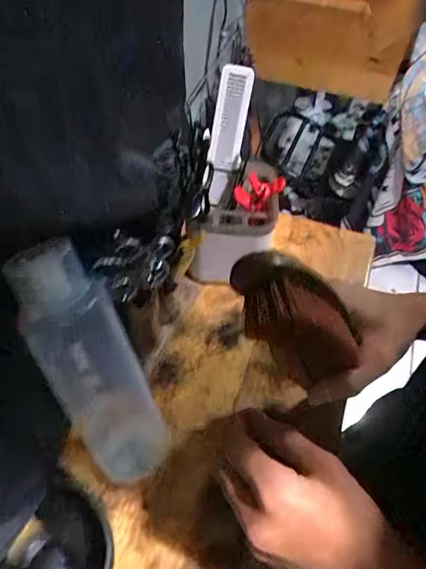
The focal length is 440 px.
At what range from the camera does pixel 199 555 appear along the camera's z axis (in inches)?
13.65

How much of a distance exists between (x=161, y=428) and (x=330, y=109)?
2078 mm

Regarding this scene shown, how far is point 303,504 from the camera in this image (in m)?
0.241

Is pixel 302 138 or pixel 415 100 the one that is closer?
pixel 415 100

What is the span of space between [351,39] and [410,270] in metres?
0.812

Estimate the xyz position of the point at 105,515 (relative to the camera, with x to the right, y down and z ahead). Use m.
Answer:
(-0.088, 0.189, 0.360)

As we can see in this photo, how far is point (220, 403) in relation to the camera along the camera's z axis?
0.420 m

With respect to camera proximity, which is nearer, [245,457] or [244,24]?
[245,457]

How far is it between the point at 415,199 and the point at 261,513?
1271 millimetres

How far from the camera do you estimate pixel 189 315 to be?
46.8 cm

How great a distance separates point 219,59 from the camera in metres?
0.856

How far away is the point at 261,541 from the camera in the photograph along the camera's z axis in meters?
0.241

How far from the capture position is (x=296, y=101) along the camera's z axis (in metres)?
1.976

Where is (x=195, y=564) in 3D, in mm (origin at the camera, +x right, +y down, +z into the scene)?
(-14, 218, 343)

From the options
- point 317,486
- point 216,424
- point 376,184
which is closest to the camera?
point 317,486

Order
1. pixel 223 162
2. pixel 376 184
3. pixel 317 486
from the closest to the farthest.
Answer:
1. pixel 317 486
2. pixel 223 162
3. pixel 376 184

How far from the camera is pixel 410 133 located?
47.39 inches

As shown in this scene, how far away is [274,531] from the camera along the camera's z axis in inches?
9.38

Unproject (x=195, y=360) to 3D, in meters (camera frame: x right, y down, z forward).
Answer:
(-0.017, 0.077, 0.445)

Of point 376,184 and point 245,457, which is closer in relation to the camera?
point 245,457

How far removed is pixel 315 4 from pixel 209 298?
78.6 centimetres

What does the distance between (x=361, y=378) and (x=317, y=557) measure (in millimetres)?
110

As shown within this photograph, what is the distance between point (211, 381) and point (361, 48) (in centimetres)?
100.2
